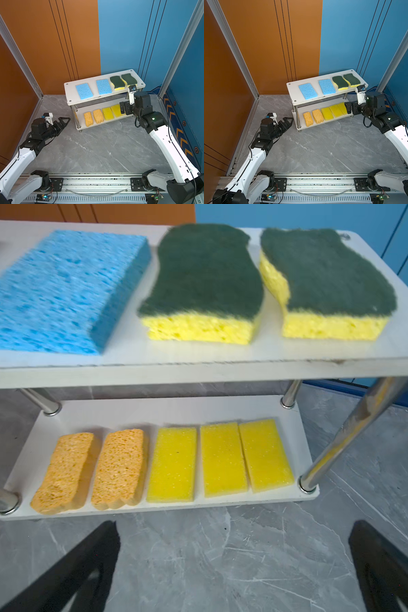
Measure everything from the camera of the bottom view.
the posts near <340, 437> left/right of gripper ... Right
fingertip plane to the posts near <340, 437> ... 14.2 centimetres
